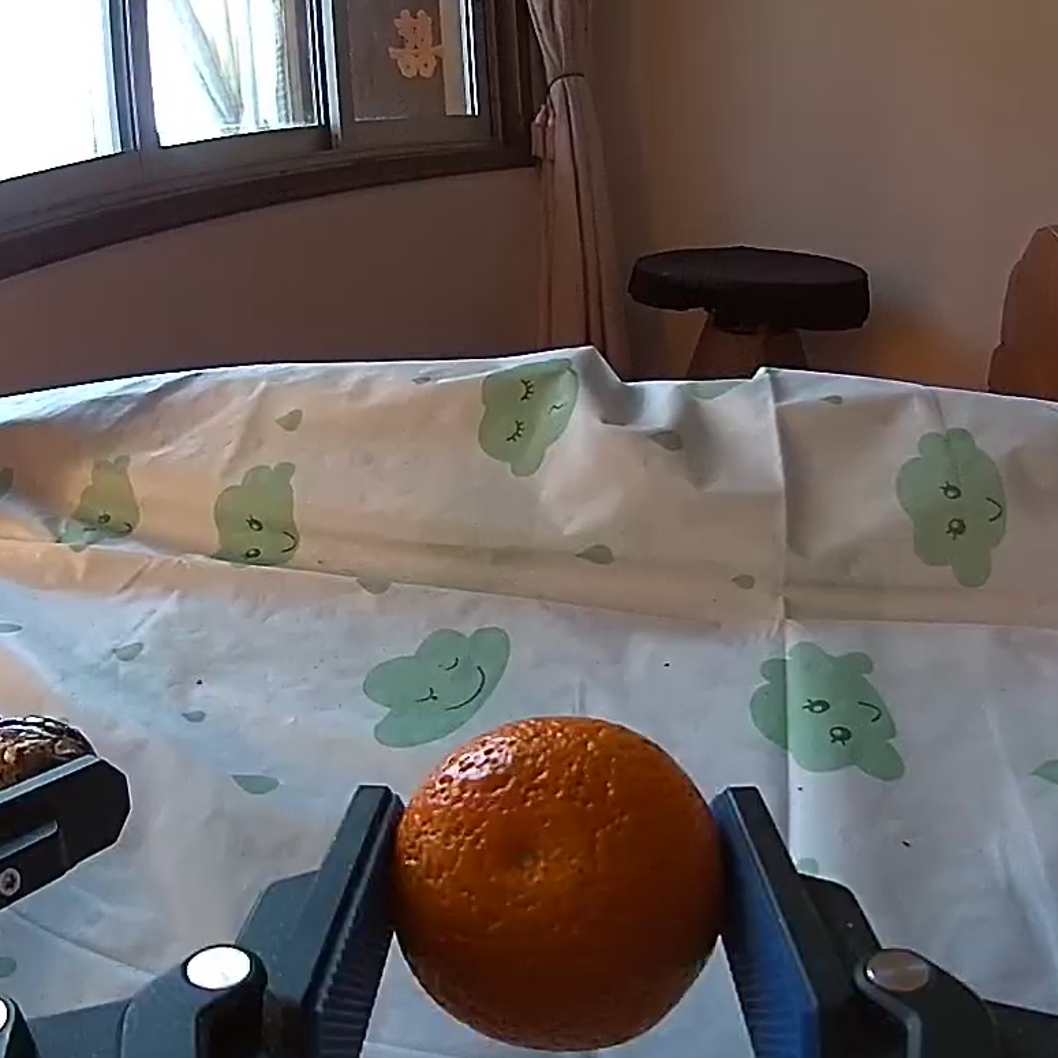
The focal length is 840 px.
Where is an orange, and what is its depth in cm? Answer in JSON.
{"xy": [557, 903], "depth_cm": 9.3}
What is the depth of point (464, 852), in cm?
9.9
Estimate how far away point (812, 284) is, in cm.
175.2
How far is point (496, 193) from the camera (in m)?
2.028
